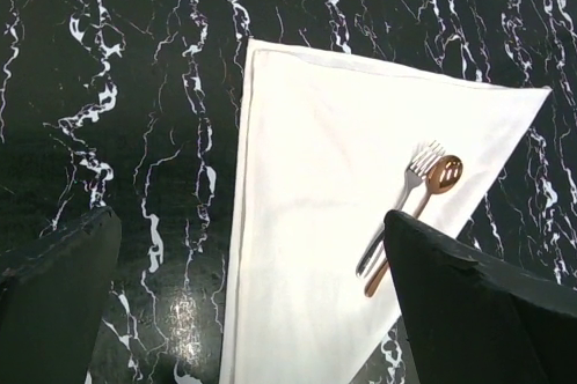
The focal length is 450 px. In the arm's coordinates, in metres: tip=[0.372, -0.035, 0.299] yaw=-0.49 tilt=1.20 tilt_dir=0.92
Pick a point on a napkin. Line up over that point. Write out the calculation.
Napkin: pixel (334, 124)
Spot straight below the gripper: (136, 269)
Gap right in the image ≈ 0.207 m
Gap up in the image ≈ 0.168 m
Image right, in the arm's axes = (cos(yaw), sin(yaw)) = (cos(-0.49), sin(-0.49)) = (0.882, -0.471)
Image up, in the arm's axes = (-sin(yaw), cos(yaw)) = (0.471, 0.882)
Move = gap right × image right + gap up × image up = 0.207 × (0.882, -0.471) + 0.168 × (0.471, 0.882) = (0.262, 0.051) m
Goal = tip + move = (0.372, -0.035) + (0.262, 0.051) = (0.634, 0.016) m
Length of the move = √(0.262² + 0.051²) = 0.267 m
Lined up already (within 0.02 m)? 0.267 ≥ 0.02, so no
